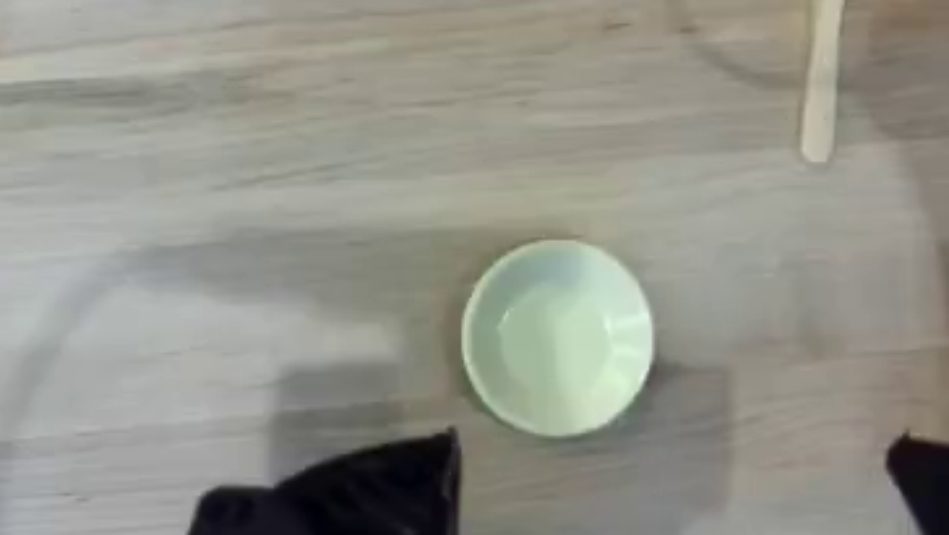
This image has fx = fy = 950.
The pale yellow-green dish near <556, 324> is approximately 7.9 centimeters in width.
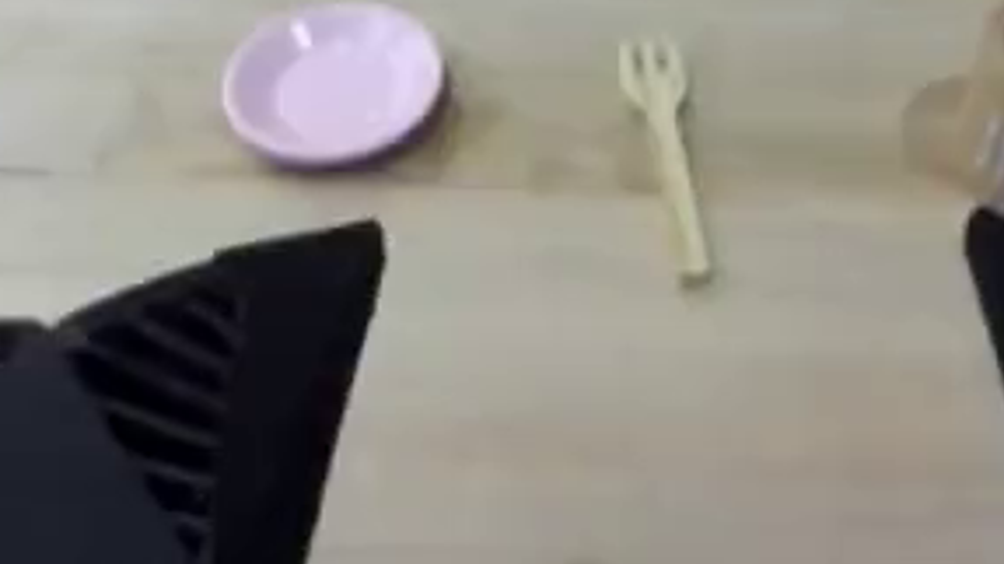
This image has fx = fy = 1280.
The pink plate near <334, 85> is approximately 7.9 centimeters in width.
